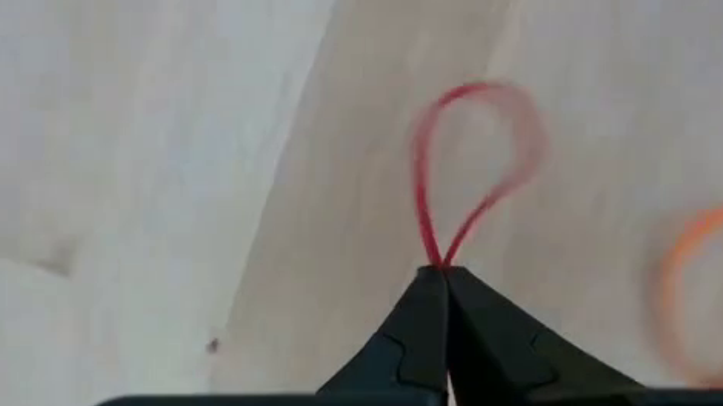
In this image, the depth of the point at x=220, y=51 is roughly 14 centimeters.
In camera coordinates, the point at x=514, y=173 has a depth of 14 centimeters.
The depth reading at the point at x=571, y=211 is 14 centimeters.
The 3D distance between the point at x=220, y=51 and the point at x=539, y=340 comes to 11 centimeters.
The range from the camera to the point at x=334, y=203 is 14 centimeters.
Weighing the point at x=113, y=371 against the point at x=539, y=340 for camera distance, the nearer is the point at x=539, y=340.
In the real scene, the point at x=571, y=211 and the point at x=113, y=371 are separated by 14 centimeters, point to point.
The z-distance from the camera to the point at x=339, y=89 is 14 centimeters.
